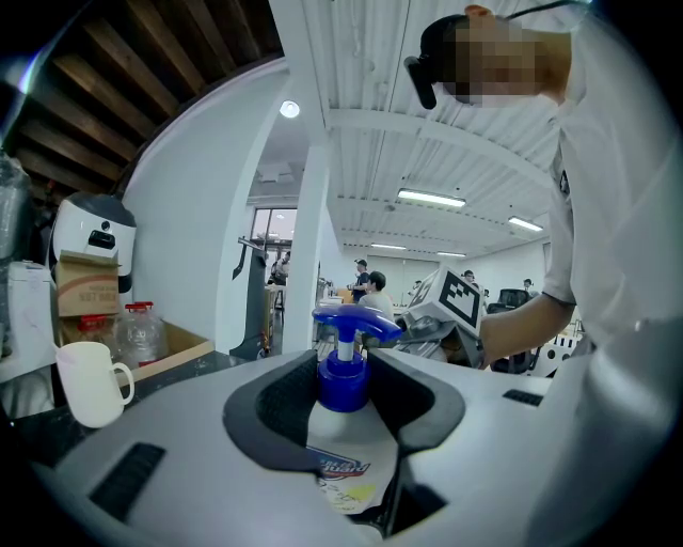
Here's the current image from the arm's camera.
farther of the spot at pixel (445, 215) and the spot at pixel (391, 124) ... the spot at pixel (445, 215)
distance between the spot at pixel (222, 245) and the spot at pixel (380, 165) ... 8.0 ft
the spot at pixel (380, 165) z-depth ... 7.1 ft
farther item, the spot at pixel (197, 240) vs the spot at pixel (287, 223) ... the spot at pixel (287, 223)
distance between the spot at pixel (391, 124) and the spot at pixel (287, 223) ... 13.0 ft
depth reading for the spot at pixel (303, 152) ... 8.1 ft
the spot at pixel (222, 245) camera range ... 2.0 ft
